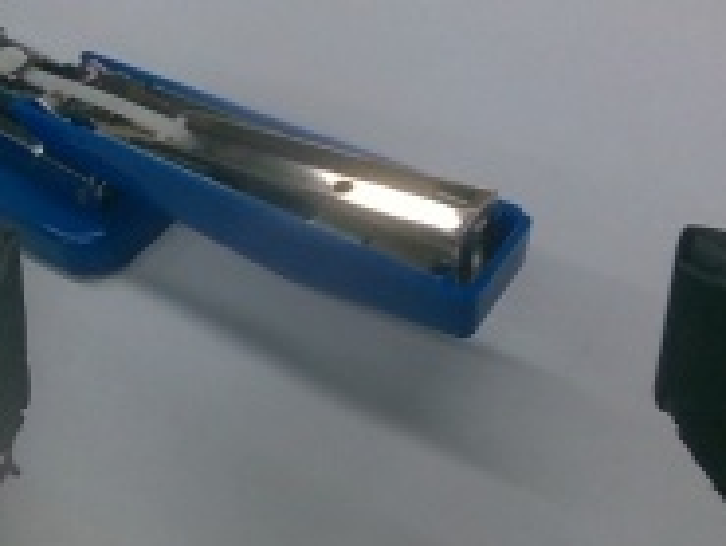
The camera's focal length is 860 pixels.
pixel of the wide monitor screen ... Not in the image
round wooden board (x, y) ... Not in frame
